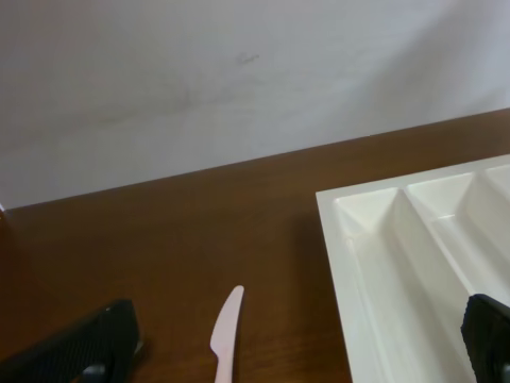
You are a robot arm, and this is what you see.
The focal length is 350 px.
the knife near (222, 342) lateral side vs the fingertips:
left
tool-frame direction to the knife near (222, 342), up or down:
down
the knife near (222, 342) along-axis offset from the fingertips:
0.140 metres
